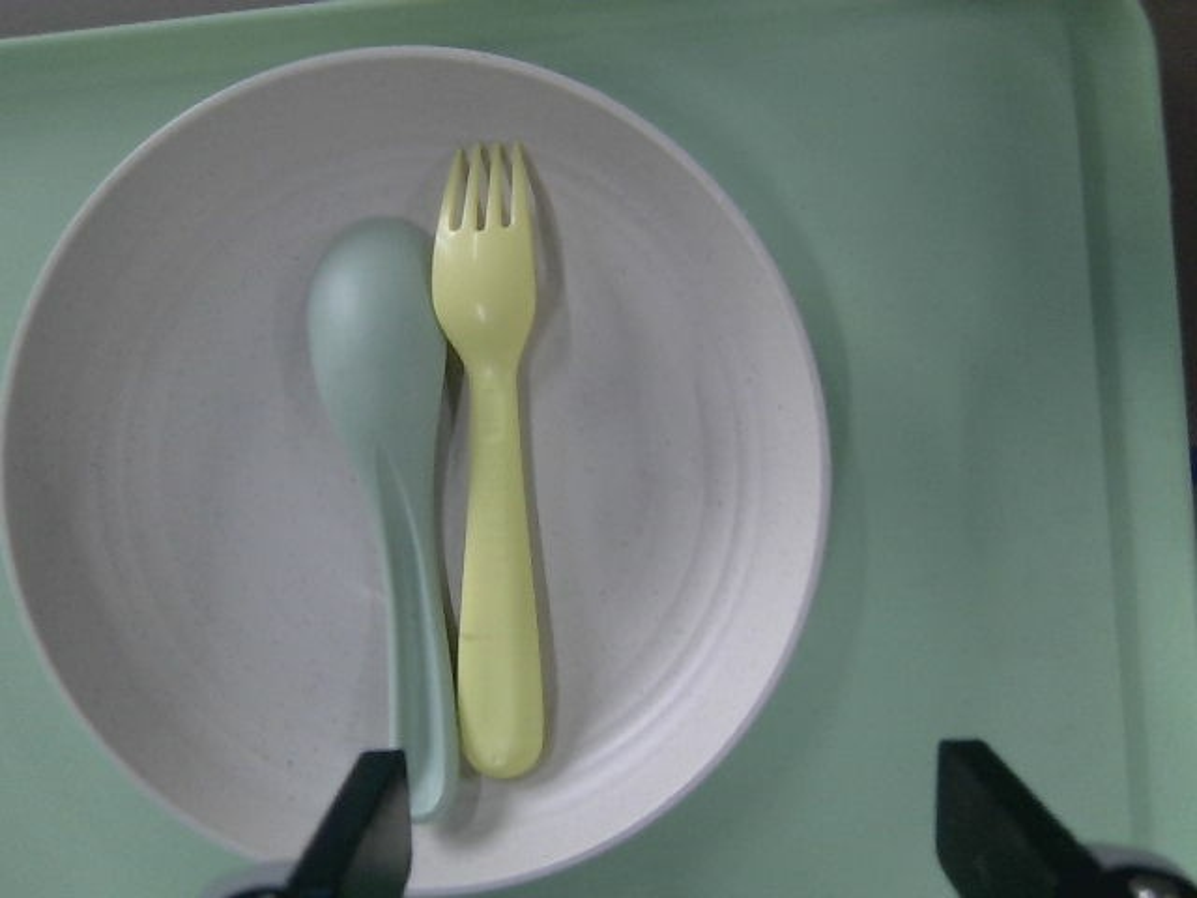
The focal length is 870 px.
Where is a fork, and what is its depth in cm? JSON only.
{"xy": [483, 253], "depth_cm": 21.3}
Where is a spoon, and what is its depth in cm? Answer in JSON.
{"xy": [376, 341], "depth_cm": 21.3}
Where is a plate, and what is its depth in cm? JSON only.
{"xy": [193, 550], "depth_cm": 22.9}
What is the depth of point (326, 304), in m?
0.216
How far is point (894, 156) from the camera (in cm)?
22.6
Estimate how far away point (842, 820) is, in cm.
22.9
